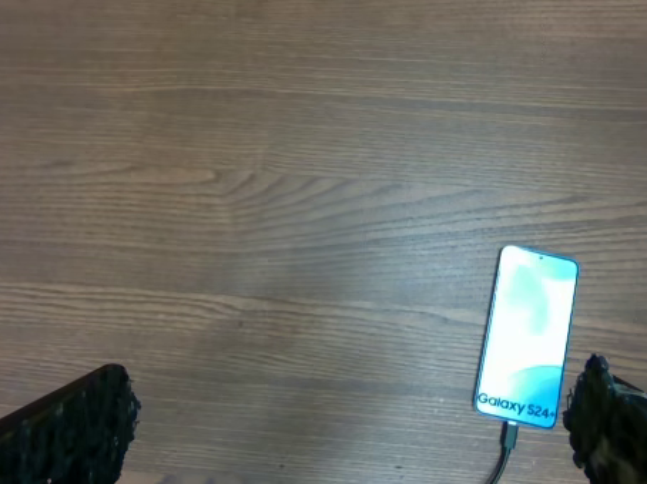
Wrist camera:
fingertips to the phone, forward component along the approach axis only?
Something like 26.7 centimetres.
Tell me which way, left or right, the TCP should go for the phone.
For the phone, it's right.
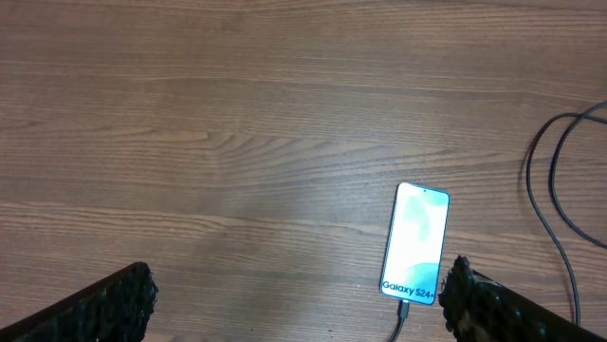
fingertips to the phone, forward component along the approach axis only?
Something like 26.7 centimetres.
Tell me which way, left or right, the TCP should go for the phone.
For the phone, it's right.
